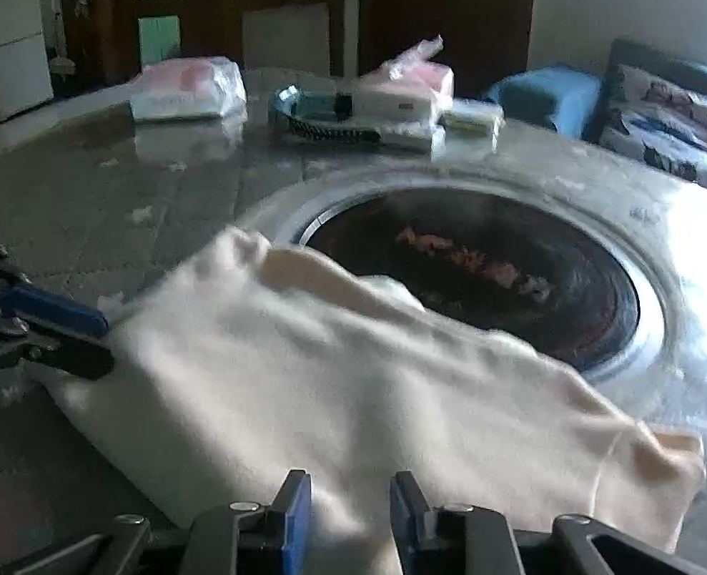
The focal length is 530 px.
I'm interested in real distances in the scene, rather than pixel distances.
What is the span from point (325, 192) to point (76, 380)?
259mm

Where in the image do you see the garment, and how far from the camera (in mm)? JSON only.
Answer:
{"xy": [349, 374], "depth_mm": 220}

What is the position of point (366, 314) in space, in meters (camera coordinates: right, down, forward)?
(0.006, 0.013, 0.258)

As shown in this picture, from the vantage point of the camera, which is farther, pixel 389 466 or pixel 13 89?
pixel 13 89

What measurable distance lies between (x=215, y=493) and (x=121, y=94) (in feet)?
12.943

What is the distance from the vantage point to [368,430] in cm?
19.5

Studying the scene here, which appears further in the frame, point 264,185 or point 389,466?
point 264,185

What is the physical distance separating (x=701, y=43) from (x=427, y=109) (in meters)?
1.815

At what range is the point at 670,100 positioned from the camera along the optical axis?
5.119 feet

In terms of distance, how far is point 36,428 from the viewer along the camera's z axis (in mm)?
216

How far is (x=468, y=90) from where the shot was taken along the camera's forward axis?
7.972 ft

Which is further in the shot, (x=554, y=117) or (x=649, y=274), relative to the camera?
(x=554, y=117)

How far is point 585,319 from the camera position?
299 mm

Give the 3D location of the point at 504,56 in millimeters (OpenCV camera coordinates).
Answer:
(697, -1097, 2263)

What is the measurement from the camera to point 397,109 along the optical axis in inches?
21.26

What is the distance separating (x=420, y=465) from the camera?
17.1cm

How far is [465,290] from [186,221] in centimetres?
20.9

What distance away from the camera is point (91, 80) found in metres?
3.798
